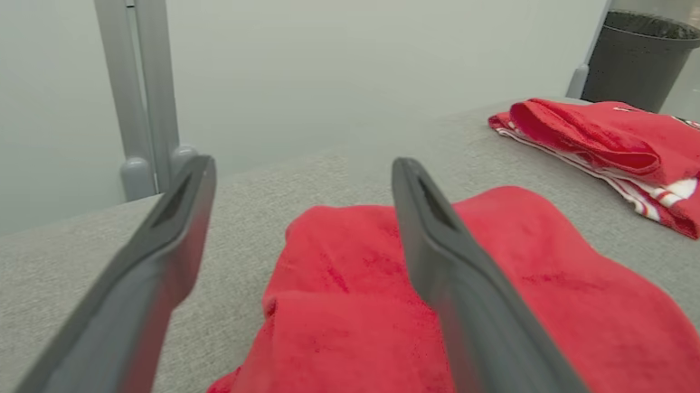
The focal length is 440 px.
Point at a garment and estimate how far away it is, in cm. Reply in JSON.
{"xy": [334, 344], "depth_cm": 13.5}
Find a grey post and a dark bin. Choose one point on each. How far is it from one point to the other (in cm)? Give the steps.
Grey post: pixel (137, 19), depth ~ 53.4 cm
Dark bin: pixel (642, 53), depth ~ 113.5 cm
Difference in the image plane ~ 111.2 cm
Depth difference = 113.5 - 53.4 = 60.1 cm
Distance = sqrt(difference in the image plane**2 + depth difference**2) = sqrt(111.2**2 + 60.1**2) = 126.4 cm
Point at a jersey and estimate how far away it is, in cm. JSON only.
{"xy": [642, 153], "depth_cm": 35.2}
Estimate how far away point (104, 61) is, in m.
0.538
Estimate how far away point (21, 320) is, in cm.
23.4
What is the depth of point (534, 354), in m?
0.063
